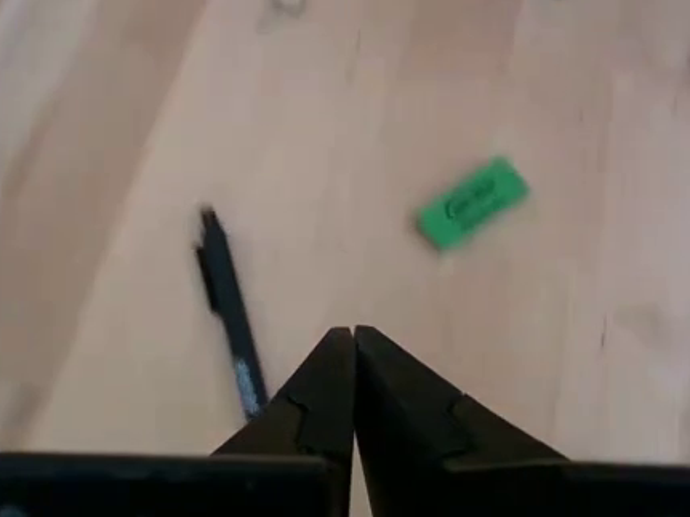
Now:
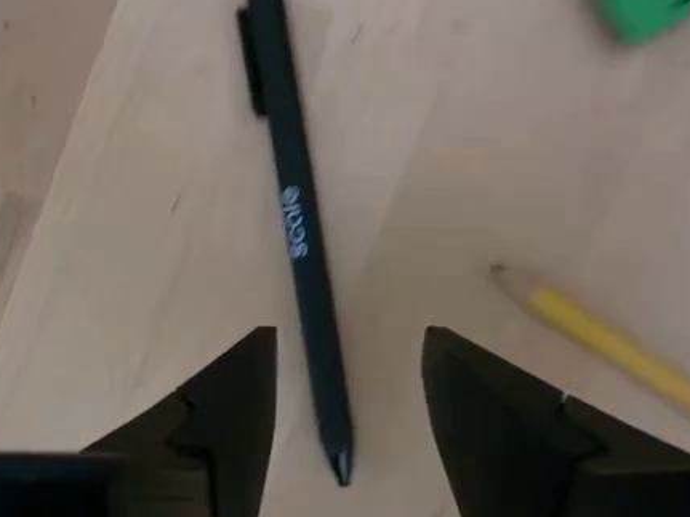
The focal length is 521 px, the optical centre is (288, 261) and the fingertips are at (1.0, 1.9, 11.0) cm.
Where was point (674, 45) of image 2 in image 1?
[470, 249]
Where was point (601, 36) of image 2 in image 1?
[426, 245]
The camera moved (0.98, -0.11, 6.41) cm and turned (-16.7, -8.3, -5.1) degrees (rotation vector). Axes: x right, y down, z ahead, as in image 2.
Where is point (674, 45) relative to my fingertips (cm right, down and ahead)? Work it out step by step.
Match in image 1: (470, 249)
Lens distortion: small
Corrected for the turn = (470, 249) rotated by (16.7, 8.3, 5.1) degrees = (579, 108)
Disparity in x = 579 - 674 = -95 px
Pixels from centre = 579 - 288 = 291 px
Depth = (focal length × move right - pixels from centre × move ahead) / disparity = (521 × 0.98 - 291 × 6.41) / (-95) = (510.58 - 1865.31) / (-95) = -1354.73 / (-95) = 14.3 cm
Right of the camera ≈ 10.8 cm
Down from the camera ≈ -6.0 cm
Offset = (right, down, depth) - fingertips = (10.8, -6.0, 14.3) - (1.0, 1.9, 11.0) = (9.8, -7.9, 3.3) cm
Would closing now pinch that exact spot? no
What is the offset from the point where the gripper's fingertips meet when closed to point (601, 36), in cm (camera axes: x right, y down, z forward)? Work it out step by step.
Match in image 1: (426, 245)
Lens distortion: small
Corrected for the turn = (426, 245) rotated by (16.7, 8.3, 5.1) degrees = (529, 100)
Disparity in x = 529 - 601 = -72 px
Pixels from centre = 529 - 288 = 241 px
Depth = (focal length × move right - pixels from centre × move ahead) / disparity = (521 × 0.98 - 241 × 6.41) / (-72) = (510.58 - 1544.81) / (-72) = -1034.23 / (-72) = 14.4 cm
Right of the camera ≈ 8.8 cm
Down from the camera ≈ -6.3 cm
Offset = (right, down, depth) - fingertips = (8.8, -6.3, 14.4) - (1.0, 1.9, 11.0) = (7.8, -8.2, 3.4) cm
Would closing now pinch that exact spot? no
